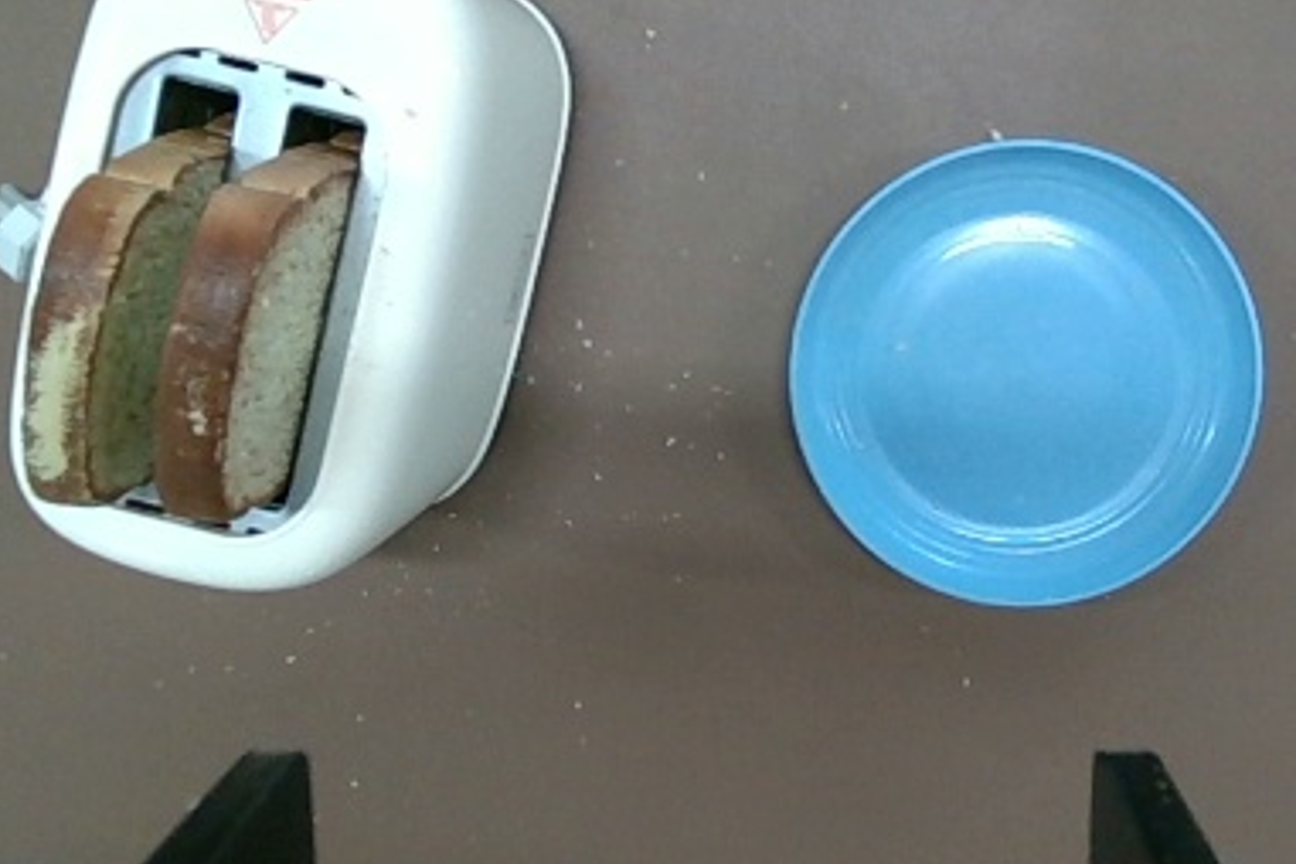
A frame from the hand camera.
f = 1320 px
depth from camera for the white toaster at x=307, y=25 41.1 cm
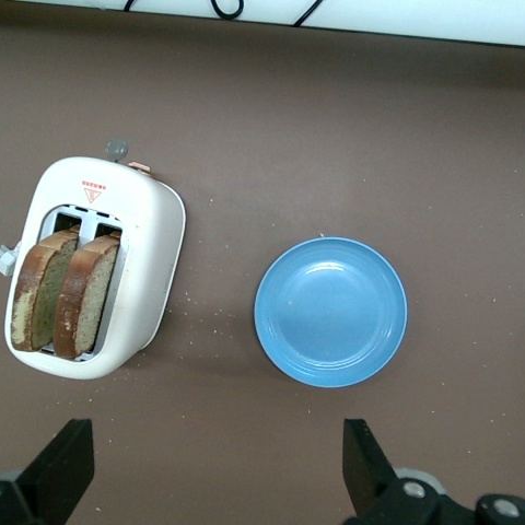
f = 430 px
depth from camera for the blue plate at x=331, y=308 57.0 cm
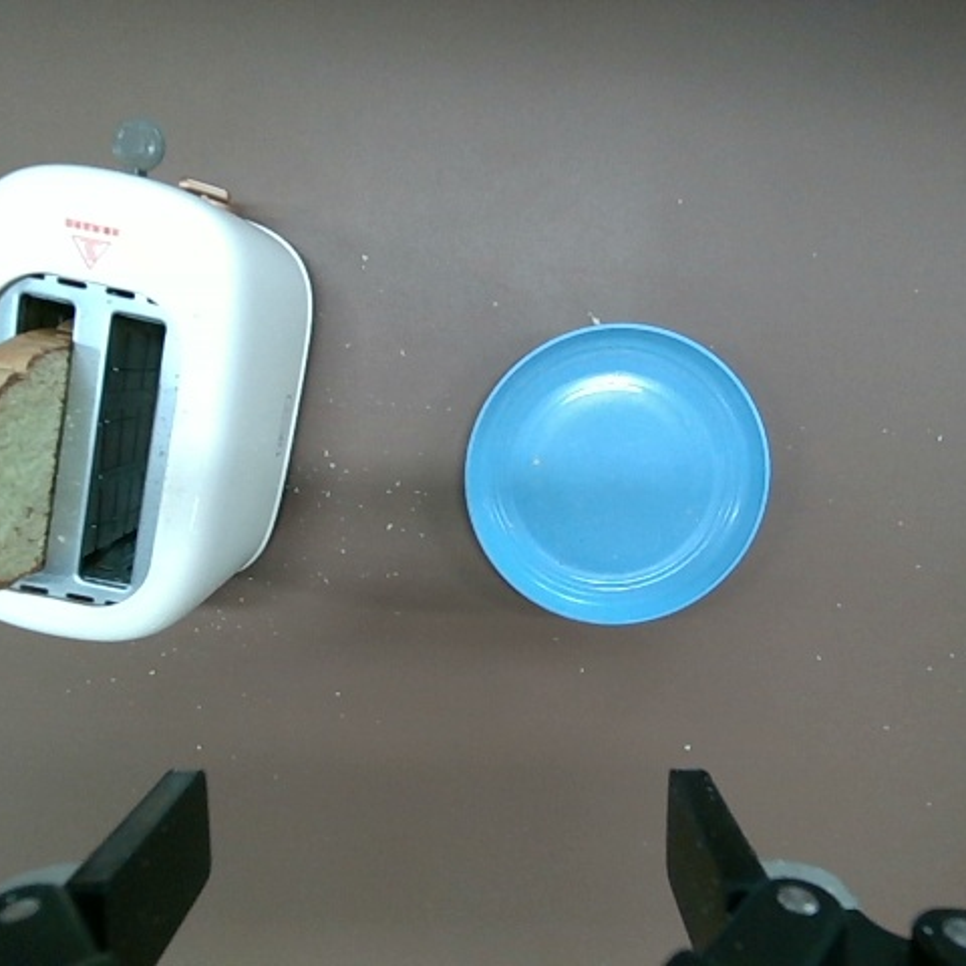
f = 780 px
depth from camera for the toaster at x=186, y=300 34.8 cm
